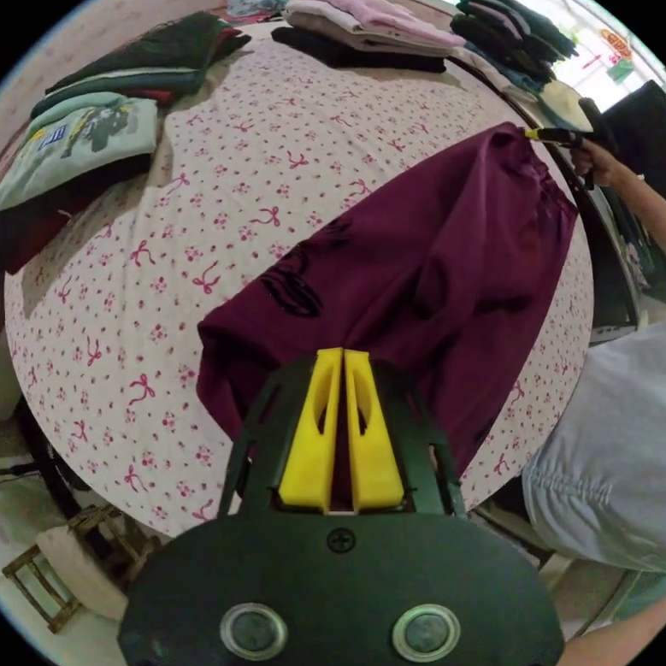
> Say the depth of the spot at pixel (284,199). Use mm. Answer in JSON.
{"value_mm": 265}
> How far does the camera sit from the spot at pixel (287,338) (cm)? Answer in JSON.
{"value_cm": 22.2}
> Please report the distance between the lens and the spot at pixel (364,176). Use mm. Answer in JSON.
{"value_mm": 289}
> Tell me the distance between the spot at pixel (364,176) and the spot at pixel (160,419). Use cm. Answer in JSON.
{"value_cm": 38.5}
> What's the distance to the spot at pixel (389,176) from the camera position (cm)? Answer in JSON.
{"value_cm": 29.7}
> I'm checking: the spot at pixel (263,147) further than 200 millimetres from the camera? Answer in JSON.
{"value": true}
